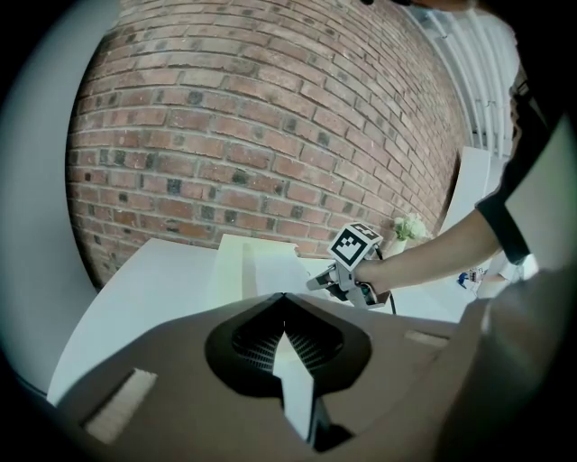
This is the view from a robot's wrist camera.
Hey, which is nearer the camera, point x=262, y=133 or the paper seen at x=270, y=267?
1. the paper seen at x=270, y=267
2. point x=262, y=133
2. point x=262, y=133
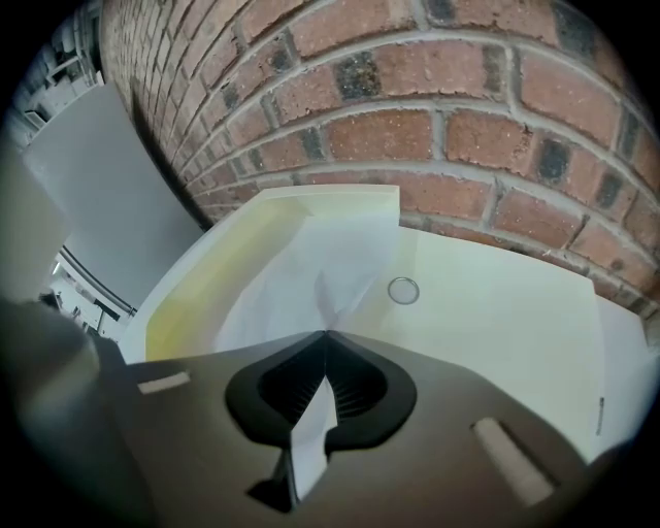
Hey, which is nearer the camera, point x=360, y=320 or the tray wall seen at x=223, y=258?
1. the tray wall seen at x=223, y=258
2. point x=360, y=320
2. point x=360, y=320
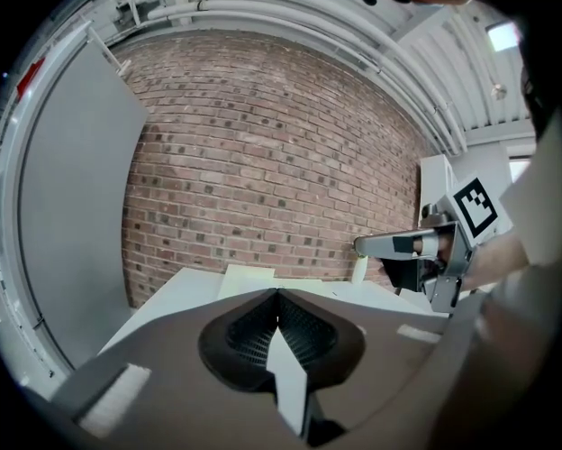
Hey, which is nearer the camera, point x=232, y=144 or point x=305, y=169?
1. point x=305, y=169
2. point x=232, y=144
2. point x=232, y=144
